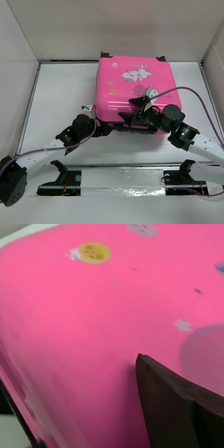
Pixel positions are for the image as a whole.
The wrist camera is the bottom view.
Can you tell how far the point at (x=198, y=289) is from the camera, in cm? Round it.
20 cm
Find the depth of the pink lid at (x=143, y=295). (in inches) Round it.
7 in
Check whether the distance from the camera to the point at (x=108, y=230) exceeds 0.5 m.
nope
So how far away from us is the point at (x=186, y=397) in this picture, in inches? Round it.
4 in
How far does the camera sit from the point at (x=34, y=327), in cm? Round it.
16 cm
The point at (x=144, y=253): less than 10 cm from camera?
nope
